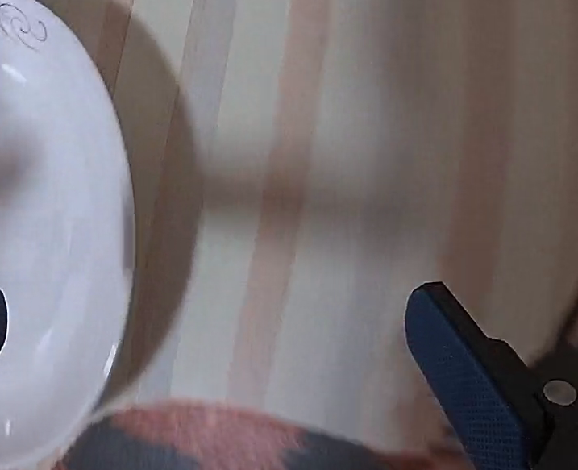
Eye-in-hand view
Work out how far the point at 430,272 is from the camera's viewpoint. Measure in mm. Roughly 163mm from the viewpoint.
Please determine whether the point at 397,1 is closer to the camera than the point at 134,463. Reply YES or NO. YES
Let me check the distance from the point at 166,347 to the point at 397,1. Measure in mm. It's about 153mm.
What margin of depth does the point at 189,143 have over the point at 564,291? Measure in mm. 25mm, approximately.
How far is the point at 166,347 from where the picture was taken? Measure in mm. Estimated at 183mm.
